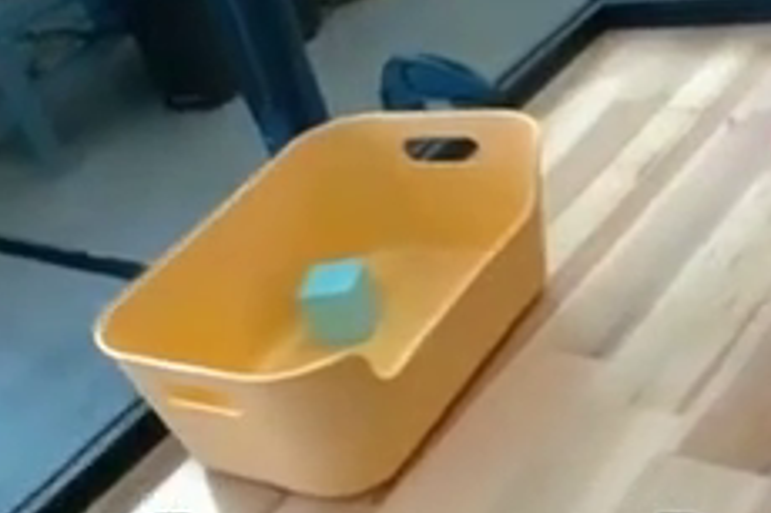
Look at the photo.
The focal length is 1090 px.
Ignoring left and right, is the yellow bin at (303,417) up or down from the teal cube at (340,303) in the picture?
down
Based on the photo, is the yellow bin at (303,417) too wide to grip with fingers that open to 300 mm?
no
